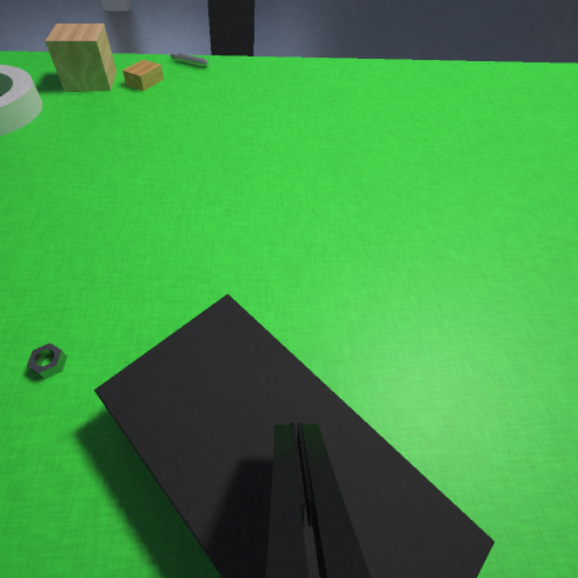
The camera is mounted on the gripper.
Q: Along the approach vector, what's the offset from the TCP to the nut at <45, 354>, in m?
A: Approximately 0.071 m.
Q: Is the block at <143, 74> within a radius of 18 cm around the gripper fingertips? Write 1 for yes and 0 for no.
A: 0
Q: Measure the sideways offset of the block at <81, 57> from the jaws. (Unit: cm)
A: Left 20.4 cm.
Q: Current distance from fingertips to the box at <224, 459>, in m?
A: Approximately 0.035 m.
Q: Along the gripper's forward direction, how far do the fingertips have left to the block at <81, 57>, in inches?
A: Approximately 12.6 in.
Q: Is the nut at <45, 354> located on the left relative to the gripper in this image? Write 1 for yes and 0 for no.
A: 1
